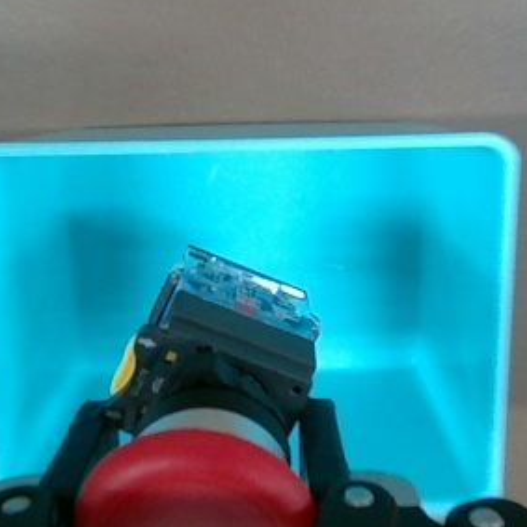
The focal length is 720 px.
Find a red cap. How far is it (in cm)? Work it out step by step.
Pixel: (192, 518)
Opposite edges: (75, 518), (313, 518)
Apparent span = 313 - 75 = 238 px
True span: about 3.7 cm
Depth = focal length * true span / apparent span = 720 * 3.7 / 238 = 11.2 cm
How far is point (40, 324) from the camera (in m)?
0.234
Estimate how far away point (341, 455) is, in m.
0.133
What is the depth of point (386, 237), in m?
0.256
